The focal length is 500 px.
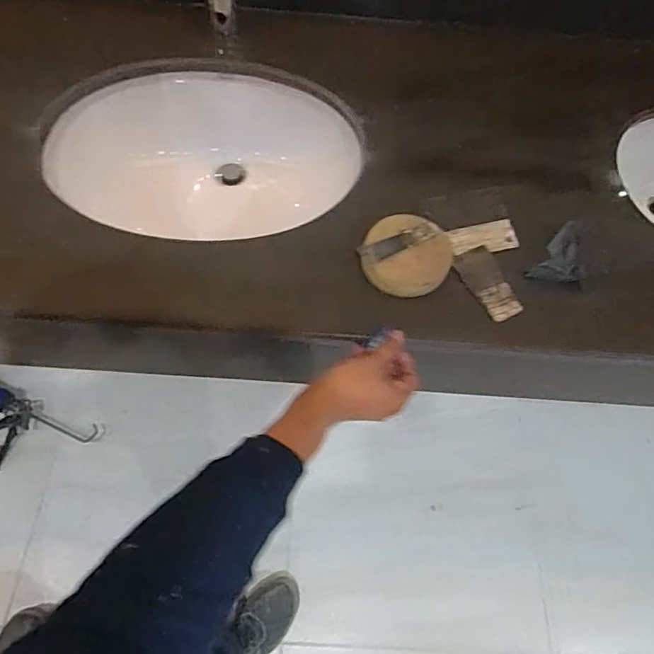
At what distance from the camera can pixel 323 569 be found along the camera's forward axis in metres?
1.214

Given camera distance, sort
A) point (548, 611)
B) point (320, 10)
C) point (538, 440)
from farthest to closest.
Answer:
1. point (538, 440)
2. point (548, 611)
3. point (320, 10)

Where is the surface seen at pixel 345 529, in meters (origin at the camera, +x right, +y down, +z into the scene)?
(0.045, 0.509, 1.259)

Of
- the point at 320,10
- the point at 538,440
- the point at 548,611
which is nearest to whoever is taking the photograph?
the point at 320,10

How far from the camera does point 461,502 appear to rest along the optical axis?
1271mm

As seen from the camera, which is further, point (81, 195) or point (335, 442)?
point (335, 442)

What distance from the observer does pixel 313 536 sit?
4.121 ft

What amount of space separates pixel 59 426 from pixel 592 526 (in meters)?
1.401

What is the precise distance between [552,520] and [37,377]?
1.393 m

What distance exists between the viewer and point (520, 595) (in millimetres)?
1171

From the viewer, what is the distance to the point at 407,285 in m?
0.571

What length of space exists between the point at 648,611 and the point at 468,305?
1.054 metres

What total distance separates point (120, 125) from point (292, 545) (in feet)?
3.301

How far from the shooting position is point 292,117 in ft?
2.803

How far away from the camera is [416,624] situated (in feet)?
3.778

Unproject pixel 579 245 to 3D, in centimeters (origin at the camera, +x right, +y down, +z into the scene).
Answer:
(31.2, -10.1, 61.9)

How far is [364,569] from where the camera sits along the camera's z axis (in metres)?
1.214

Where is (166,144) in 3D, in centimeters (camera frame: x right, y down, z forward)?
(-27.6, -31.5, 86.4)

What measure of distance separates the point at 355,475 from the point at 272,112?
900 millimetres

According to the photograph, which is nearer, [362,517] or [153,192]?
[153,192]

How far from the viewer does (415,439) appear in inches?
52.48

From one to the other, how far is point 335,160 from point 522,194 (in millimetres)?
347

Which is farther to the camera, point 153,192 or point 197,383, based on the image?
point 197,383
